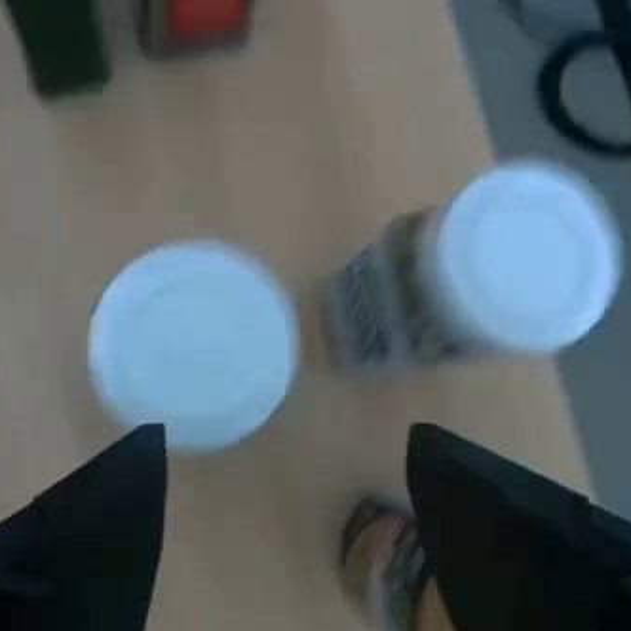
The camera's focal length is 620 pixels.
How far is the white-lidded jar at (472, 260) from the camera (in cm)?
14.9
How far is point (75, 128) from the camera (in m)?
0.394
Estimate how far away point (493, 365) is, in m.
0.254
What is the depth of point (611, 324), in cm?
120.8
